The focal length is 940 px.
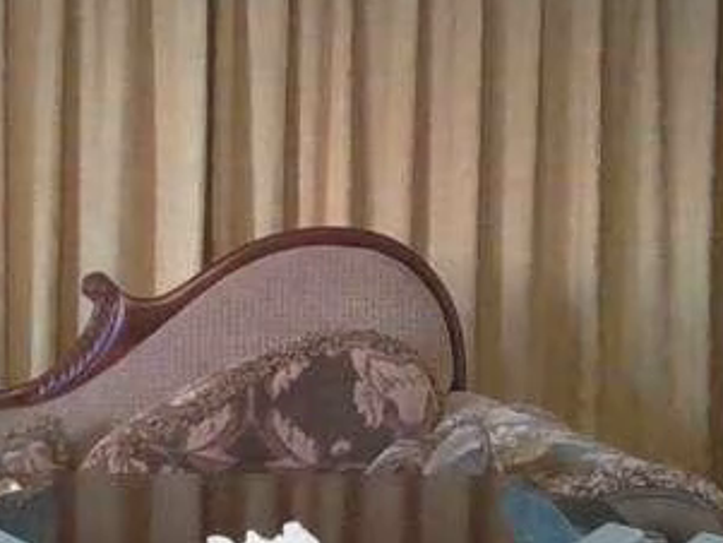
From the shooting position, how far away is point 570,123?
2.786 m

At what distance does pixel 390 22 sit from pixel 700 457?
154.1cm

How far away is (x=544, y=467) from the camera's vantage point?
140.8 centimetres

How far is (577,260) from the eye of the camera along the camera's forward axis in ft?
9.134

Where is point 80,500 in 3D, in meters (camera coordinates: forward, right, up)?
(0.757, -0.233, -0.191)

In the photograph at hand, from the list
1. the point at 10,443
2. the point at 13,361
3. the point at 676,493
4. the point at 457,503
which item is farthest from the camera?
the point at 13,361

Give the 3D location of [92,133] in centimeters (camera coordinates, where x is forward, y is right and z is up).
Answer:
(250.4, -73.4, 37.9)

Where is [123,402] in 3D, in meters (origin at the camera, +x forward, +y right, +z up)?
(1.953, -0.506, -0.279)

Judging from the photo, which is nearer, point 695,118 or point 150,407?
point 150,407

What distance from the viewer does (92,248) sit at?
98.67 inches

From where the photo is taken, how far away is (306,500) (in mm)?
797

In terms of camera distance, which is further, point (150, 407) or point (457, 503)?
point (150, 407)

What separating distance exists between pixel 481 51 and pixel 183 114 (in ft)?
2.839

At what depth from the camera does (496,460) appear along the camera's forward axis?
4.252ft

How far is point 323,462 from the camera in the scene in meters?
1.777

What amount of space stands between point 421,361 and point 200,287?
52.0 cm

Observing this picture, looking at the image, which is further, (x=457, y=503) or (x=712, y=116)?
(x=712, y=116)

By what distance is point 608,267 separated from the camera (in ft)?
9.230

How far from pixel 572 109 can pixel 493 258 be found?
1.581ft

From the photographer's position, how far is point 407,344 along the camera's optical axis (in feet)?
6.710

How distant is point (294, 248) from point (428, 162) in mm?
768

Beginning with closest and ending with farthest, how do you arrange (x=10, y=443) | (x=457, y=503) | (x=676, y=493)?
(x=457, y=503) → (x=676, y=493) → (x=10, y=443)

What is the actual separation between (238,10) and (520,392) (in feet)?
4.387
